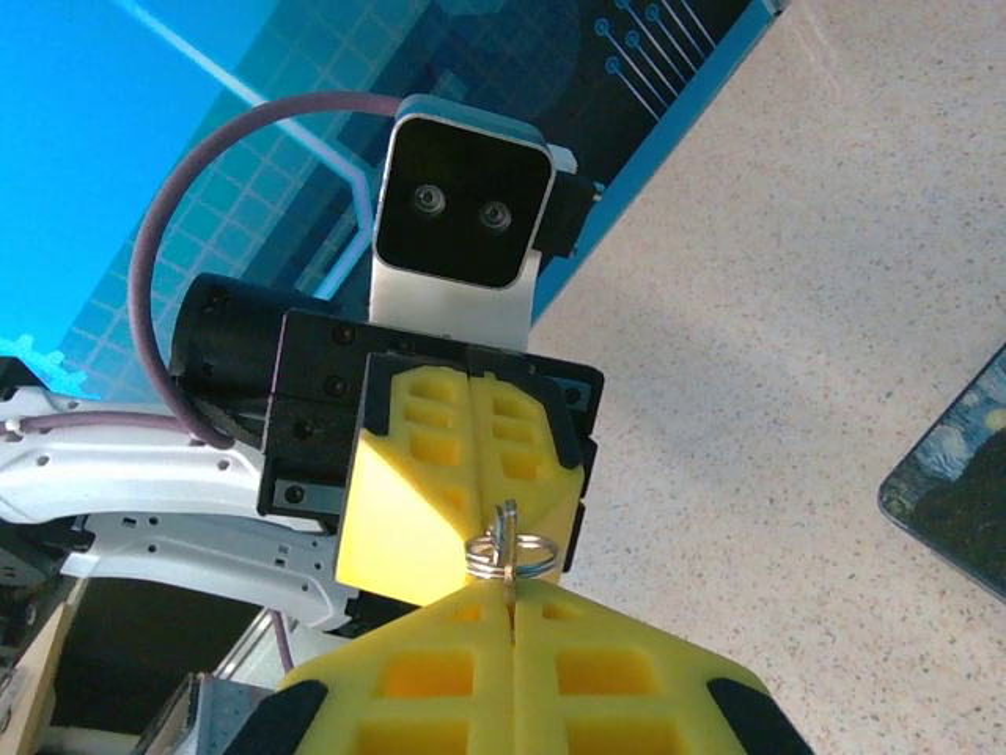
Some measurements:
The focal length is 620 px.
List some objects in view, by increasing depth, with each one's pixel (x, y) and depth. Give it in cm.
1. starry night mouse pad: [950, 491]; 29.5 cm
2. blue printed mat: [106, 96]; 56.5 cm

